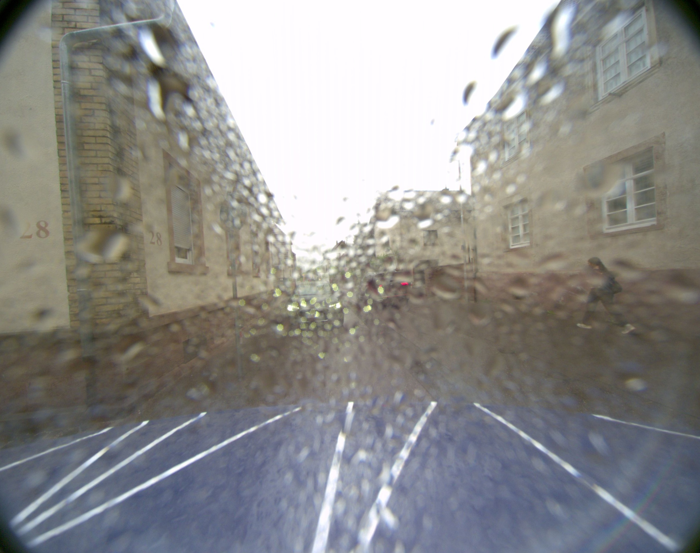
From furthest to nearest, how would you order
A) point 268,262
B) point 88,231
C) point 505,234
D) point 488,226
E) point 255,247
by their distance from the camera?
point 268,262
point 255,247
point 488,226
point 505,234
point 88,231

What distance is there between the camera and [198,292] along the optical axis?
16.9ft

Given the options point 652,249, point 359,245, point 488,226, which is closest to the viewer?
point 652,249

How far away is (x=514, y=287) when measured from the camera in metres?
8.10

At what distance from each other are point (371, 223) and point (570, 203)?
21951 mm

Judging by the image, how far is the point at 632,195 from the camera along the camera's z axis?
5.09 meters

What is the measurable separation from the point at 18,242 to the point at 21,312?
79 cm

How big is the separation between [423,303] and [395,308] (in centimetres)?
297

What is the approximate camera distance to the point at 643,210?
210 inches

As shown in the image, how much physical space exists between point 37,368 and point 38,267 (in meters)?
1.13

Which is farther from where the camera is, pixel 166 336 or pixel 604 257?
pixel 604 257

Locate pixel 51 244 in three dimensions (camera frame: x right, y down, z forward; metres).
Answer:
(-3.42, -0.39, 2.81)

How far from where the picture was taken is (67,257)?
2710mm

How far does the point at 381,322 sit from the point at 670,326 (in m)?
6.67

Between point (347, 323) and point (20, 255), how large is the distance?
7292 mm

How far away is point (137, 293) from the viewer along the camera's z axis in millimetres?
3353

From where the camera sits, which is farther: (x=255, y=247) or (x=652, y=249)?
(x=255, y=247)

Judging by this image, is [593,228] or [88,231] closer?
[88,231]

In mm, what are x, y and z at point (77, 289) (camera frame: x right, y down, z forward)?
(-3117, 115, 2800)

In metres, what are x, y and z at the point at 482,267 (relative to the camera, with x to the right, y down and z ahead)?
(5.25, -0.47, 9.85)

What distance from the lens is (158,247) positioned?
3.94 metres

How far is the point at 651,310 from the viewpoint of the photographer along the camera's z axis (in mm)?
4727

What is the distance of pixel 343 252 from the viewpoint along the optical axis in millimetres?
71353
